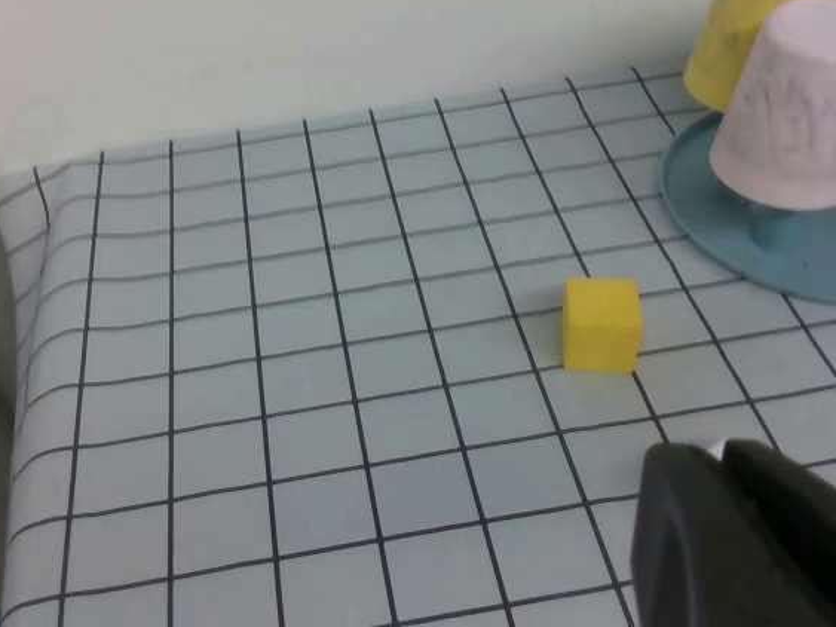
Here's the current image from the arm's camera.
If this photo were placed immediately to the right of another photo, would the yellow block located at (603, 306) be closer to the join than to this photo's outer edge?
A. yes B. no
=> B
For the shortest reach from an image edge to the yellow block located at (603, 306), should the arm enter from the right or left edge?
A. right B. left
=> A
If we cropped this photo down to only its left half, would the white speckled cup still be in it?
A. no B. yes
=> A
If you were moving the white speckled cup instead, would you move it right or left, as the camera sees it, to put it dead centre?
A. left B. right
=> A
